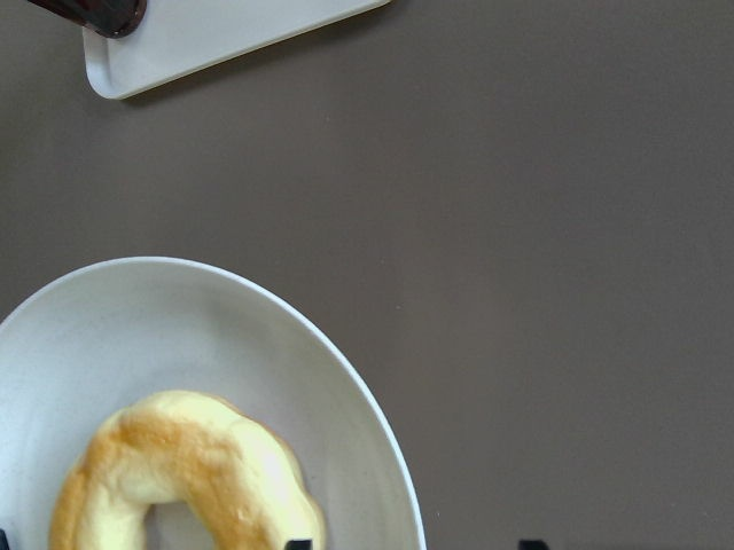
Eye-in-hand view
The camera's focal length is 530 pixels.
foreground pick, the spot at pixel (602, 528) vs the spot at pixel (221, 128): the spot at pixel (602, 528)
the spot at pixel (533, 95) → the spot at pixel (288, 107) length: 17.2 centimeters
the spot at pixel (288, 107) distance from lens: 38.6 centimeters
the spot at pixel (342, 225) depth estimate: 37.1 centimeters
